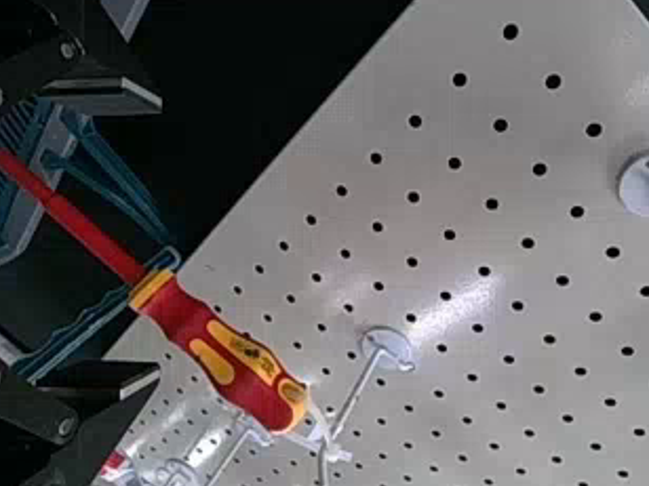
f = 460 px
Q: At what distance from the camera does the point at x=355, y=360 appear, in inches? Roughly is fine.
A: 12 inches
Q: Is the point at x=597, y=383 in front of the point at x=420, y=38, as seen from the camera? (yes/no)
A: No
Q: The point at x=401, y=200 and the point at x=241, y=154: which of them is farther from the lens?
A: The point at x=241, y=154
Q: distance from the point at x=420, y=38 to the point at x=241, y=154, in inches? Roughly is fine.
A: 6 inches
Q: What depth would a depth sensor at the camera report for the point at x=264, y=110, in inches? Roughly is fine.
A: 11 inches
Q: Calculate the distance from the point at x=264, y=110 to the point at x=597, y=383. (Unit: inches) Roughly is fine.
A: 10 inches
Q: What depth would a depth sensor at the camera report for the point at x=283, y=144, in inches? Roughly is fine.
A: 11 inches
